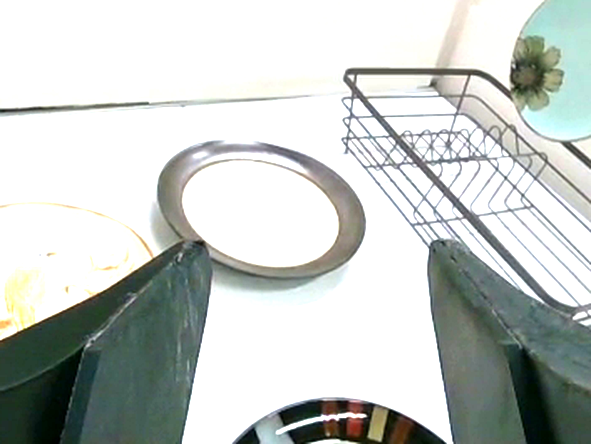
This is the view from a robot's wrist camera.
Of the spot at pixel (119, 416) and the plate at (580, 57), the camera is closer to the spot at pixel (119, 416).
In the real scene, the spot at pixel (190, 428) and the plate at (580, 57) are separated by 58 cm, point to point.
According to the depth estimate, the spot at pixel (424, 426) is 52 cm from the camera.
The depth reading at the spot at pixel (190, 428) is 51 cm.
